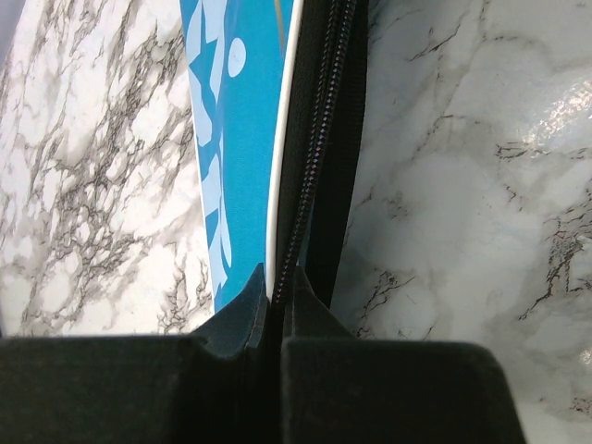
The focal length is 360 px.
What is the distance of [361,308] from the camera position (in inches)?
8.47

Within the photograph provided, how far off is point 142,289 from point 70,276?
0.456 feet

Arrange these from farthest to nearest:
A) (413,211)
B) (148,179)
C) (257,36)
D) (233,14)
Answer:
(148,179) > (413,211) > (233,14) > (257,36)

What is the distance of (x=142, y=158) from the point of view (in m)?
0.337

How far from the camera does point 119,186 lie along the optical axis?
1.170 ft

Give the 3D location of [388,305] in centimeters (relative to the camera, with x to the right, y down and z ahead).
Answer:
(5.1, 4.5, 20.6)

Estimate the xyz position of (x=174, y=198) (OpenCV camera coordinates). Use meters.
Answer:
(-0.107, -0.024, 0.311)

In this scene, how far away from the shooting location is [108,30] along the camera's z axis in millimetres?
373

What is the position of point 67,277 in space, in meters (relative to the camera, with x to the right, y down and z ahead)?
(-0.268, 0.059, 0.415)

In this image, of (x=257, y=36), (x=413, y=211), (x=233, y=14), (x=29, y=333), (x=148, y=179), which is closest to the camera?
(x=257, y=36)

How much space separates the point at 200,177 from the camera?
28.9cm

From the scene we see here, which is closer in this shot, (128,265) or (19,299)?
(128,265)

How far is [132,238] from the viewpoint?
34.4cm

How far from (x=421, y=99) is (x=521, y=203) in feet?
0.246

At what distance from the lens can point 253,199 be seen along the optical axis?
15.1 cm

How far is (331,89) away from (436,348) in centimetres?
7.9

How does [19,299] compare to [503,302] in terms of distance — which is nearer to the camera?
[503,302]

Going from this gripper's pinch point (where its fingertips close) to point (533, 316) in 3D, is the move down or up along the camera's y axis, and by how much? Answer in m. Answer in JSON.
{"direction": "down", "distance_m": 0.024}

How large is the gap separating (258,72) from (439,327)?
154mm

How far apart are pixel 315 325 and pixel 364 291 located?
134mm

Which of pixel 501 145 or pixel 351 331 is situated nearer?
pixel 501 145

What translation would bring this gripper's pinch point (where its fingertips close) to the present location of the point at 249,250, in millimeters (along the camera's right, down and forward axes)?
(-14, -9, 4)

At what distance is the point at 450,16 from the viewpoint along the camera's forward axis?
188mm

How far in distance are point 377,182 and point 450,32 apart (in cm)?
8.6

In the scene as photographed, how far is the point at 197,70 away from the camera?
0.266 metres

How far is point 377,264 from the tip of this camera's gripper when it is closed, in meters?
0.080

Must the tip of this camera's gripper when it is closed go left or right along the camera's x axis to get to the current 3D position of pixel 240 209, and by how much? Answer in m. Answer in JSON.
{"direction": "left", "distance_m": 0.019}
